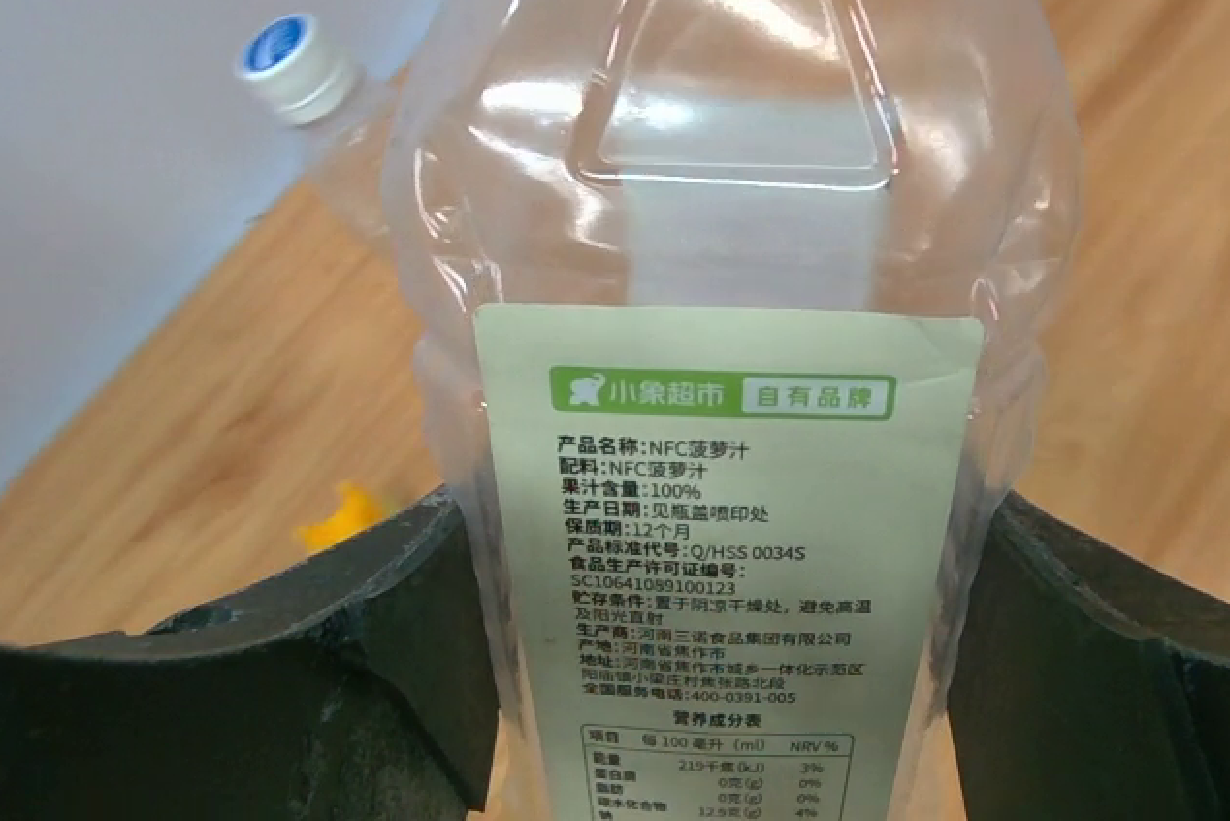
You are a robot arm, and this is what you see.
Prompt: Seen in the photo, is the white cap seen at 297,68 positioned left or right of the bottle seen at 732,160?
Response: left

Prompt: In camera depth, does carrying the bottle to the white cap seen at 297,68 take it farther from the lens or closer to the lens?
Response: farther

Prompt: Can you confirm whether the white cap seen at 297,68 is narrower than 1.5 cm?
Response: no

